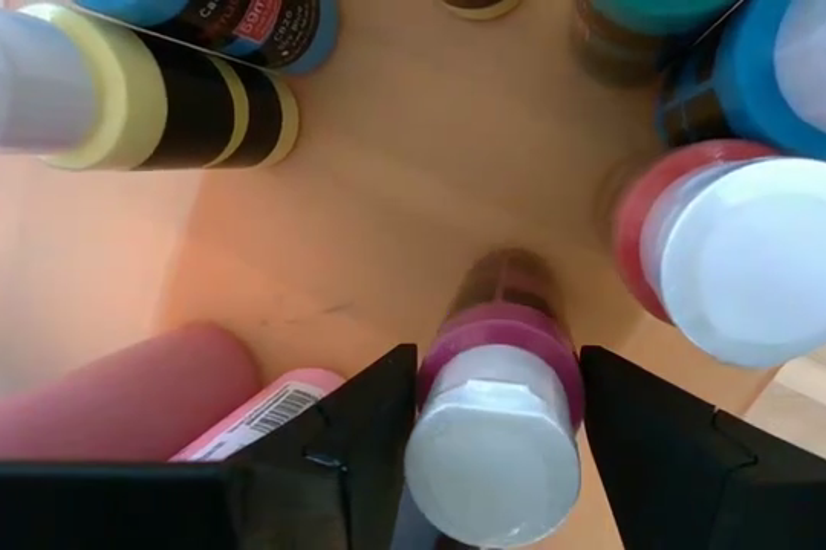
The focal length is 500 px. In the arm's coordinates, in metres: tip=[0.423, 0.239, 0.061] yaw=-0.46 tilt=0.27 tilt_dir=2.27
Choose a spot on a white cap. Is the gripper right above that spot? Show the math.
White cap: at (496, 359)
Where the gripper would land: (497, 366)
Offset right in the picture ≈ 0.003 m
Offset up in the picture ≈ 0.012 m
Picture right, in the arm's axes = (cos(yaw), sin(yaw)) = (cos(-0.46), sin(-0.46)) = (0.896, -0.444)
Picture up, in the arm's axes = (-sin(yaw), cos(yaw)) = (0.444, 0.896)
Move = offset right × picture right + offset up × picture up = 0.003 × (0.896, -0.444) + 0.012 × (0.444, 0.896) = (0.008, 0.009) m
Goal = tip + move = (0.423, 0.239) + (0.008, 0.009) = (0.431, 0.248) m
Length of the move = √(0.008² + 0.009²) = 0.012 m
Lined up (within 0.02 m)? 0.012 < 0.02, so yes
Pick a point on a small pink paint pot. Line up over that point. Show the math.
Small pink paint pot: at (491, 457)
Where the gripper would land: (497, 366)
Offset right in the picture ≈ 0.004 m
Offset up in the picture ≈ 0.002 m
Picture right, in the arm's axes = (cos(yaw), sin(yaw)) = (cos(-0.46), sin(-0.46)) = (0.896, -0.444)
Picture up, in the arm's axes = (-sin(yaw), cos(yaw)) = (0.444, 0.896)
Move = offset right × picture right + offset up × picture up = 0.004 × (0.896, -0.444) + 0.002 × (0.444, 0.896) = (0.004, 0.000) m
Goal = tip + move = (0.423, 0.239) + (0.004, 0.000) = (0.427, 0.239) m
Length of the move = √(0.004² + 0.000²) = 0.004 m
Lined up already (within 0.02 m)? 0.004 < 0.02, so yes
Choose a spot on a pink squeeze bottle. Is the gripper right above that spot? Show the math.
Pink squeeze bottle: at (103, 405)
Where the gripper would land: (497, 366)
Offset right in the picture ≈ -0.112 m
Offset up in the picture ≈ -0.023 m
Picture right, in the arm's axes = (cos(yaw), sin(yaw)) = (cos(-0.46), sin(-0.46)) = (0.896, -0.444)
Picture up, in the arm's axes = (-sin(yaw), cos(yaw)) = (0.444, 0.896)
Move = offset right × picture right + offset up × picture up = -0.112 × (0.896, -0.444) + (-0.023) × (0.444, 0.896) = (-0.111, 0.029) m
Goal = tip + move = (0.423, 0.239) + (-0.111, 0.029) = (0.312, 0.268) m
Length of the move = √((-0.111)² + 0.029²) = 0.115 m
Lined up (within 0.02 m)? 0.115 ≥ 0.02, so no
